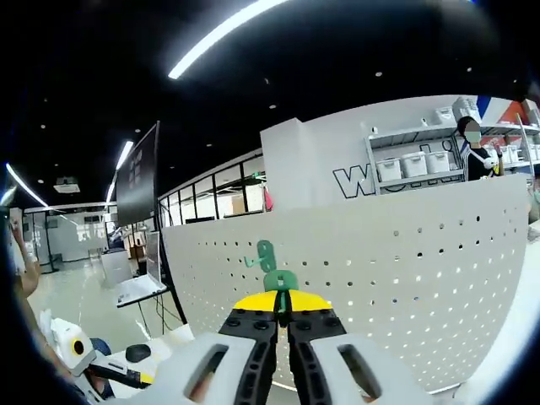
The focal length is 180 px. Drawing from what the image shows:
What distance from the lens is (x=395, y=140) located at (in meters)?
1.828

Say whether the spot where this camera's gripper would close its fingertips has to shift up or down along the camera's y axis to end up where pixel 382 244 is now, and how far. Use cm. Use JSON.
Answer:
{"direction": "up", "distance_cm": 1.9}

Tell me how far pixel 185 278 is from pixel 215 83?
2334mm

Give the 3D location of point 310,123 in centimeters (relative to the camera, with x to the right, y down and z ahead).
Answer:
(50.0, -139.1, 270.1)

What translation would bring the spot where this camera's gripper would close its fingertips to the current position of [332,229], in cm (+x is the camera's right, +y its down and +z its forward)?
(4.4, -3.3, 5.3)

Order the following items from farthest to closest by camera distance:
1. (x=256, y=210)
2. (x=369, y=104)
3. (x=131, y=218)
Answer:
(x=256, y=210) > (x=369, y=104) > (x=131, y=218)

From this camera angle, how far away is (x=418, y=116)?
176.6cm

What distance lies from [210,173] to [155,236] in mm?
4068

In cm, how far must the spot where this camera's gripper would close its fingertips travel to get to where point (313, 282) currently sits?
8.0

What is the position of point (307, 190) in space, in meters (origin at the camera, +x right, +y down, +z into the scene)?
(0.414, -0.259, 2.648)

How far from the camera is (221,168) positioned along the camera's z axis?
13.815 ft

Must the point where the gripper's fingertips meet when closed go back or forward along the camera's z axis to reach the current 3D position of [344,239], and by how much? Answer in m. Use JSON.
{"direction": "forward", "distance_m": 0.047}

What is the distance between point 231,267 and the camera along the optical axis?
26.2 cm

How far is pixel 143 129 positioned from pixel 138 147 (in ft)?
8.084

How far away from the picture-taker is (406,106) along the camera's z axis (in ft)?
6.074

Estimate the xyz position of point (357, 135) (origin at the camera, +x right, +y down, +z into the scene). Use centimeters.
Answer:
(114.9, -107.1, 232.4)

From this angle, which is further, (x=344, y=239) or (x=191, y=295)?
(x=191, y=295)

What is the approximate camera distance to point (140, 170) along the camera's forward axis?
0.554 m

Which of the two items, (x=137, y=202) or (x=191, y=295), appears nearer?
(x=191, y=295)

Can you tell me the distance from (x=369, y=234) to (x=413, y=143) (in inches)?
103.95

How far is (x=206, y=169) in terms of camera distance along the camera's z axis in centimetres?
433.9

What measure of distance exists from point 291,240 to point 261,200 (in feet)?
11.705

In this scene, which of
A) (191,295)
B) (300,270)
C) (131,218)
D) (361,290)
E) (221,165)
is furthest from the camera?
(221,165)

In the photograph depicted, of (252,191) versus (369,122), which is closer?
(369,122)

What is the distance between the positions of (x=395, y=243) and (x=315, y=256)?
89 millimetres

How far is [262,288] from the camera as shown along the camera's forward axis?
0.234 meters

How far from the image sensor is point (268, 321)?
0.230 feet
